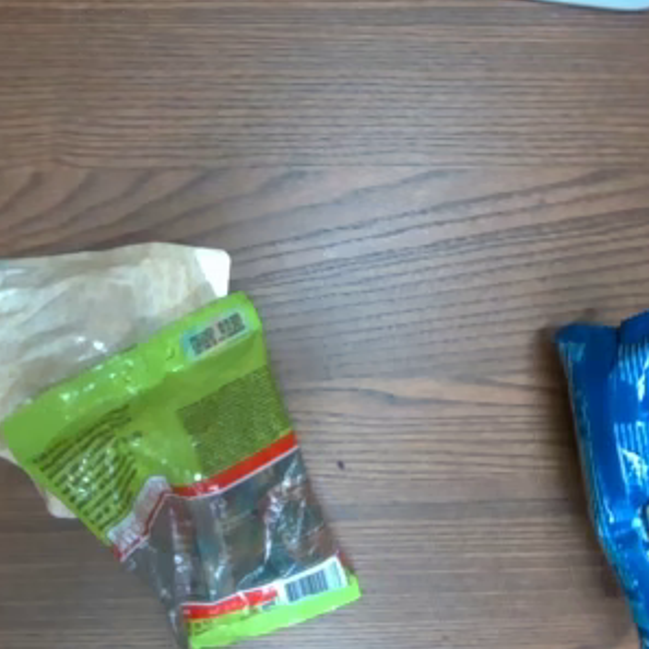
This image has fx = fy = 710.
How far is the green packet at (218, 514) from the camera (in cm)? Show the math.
Real span ≈ 18.2 cm
Edges: (117, 354), (288, 623)
Span in pixels = √((288 − 117)² + (623 − 354)²) = 319 px
Depth = focal length × real span / span in pixels = 710 × 18.2 / 319 = 40.5 cm
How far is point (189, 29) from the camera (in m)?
0.397
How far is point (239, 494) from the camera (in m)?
0.388
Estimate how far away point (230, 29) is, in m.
0.398
